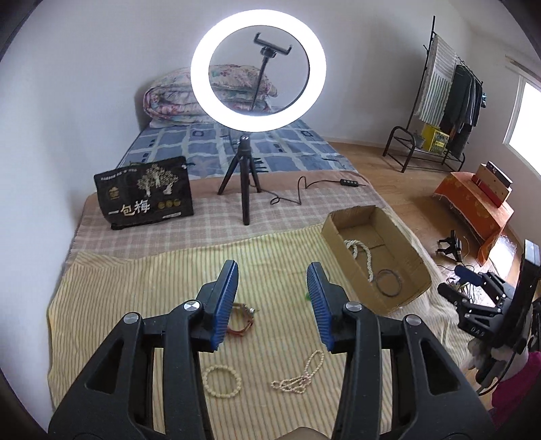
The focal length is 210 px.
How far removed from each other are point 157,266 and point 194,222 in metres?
0.142

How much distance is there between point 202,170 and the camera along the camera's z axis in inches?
25.68

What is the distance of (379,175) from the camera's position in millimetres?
1501

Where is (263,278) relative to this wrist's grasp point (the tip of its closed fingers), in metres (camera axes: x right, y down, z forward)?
(-0.014, 0.087, 0.250)

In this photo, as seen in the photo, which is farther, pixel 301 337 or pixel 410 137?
pixel 410 137

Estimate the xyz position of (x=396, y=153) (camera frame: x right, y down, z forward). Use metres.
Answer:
(1.398, -0.678, 1.966)

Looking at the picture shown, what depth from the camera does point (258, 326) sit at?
0.309 metres

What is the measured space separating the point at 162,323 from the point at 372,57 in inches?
83.67

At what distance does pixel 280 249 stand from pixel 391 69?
6.826 feet

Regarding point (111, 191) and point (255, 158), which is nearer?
point (111, 191)

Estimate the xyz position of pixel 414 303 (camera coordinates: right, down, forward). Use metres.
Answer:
(0.319, 0.200, 0.351)

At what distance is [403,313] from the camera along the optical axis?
1.097ft

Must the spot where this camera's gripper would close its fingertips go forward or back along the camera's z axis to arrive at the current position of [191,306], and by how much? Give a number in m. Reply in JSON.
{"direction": "back", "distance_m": 0.059}

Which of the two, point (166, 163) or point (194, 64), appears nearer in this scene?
point (194, 64)

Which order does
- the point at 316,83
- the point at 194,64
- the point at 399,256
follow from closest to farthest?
the point at 194,64 → the point at 316,83 → the point at 399,256

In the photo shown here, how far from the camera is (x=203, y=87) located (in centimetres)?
31.0

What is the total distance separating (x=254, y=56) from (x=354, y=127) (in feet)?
3.803

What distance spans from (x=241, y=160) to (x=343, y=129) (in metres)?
1.702

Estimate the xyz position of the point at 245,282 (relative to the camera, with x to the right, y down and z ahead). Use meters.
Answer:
(-0.048, 0.126, 0.369)

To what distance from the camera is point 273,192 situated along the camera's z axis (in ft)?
1.936

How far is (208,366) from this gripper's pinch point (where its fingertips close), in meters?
0.248

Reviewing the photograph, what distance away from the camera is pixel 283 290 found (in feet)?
1.201

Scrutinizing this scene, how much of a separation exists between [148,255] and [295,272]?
30.6 cm

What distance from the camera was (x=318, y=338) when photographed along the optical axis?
30.0cm

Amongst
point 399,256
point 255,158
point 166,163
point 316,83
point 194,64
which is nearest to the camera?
point 194,64

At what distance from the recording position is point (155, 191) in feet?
1.356

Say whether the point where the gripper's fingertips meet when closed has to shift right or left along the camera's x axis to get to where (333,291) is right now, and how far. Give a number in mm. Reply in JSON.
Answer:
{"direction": "right", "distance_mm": 29}
